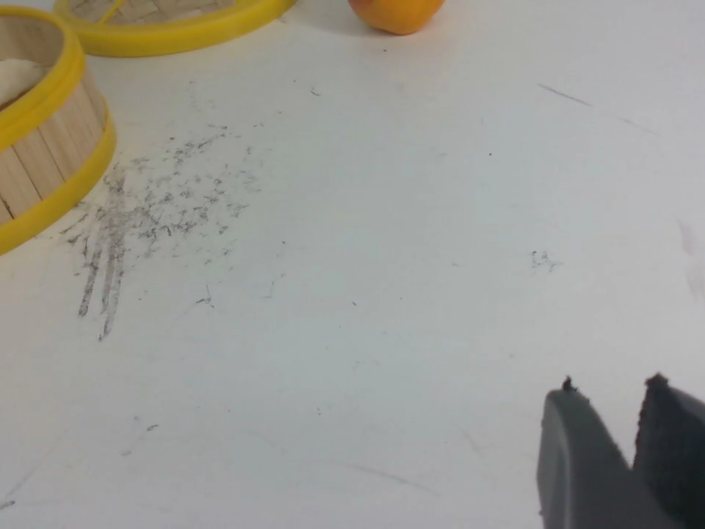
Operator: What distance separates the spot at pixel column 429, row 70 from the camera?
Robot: ~46.2 cm.
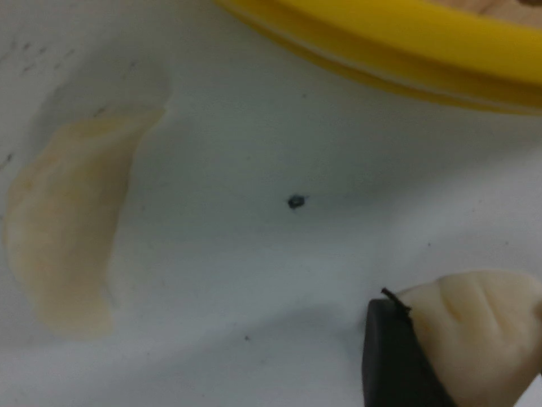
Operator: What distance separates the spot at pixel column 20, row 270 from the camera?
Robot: ~14.4 cm.
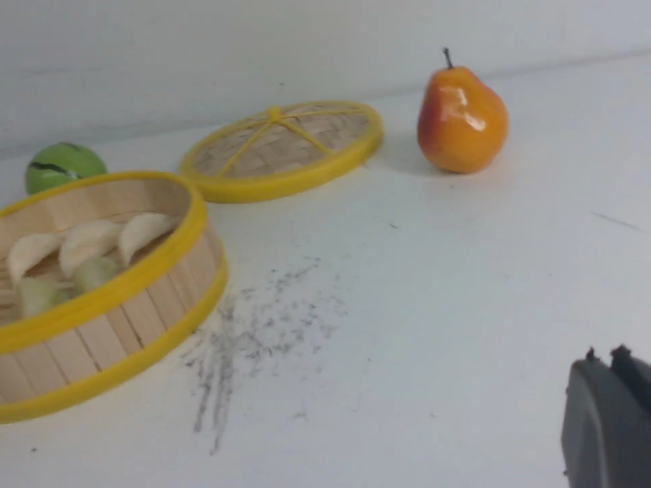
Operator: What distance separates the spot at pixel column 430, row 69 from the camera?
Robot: ~75.8 cm.
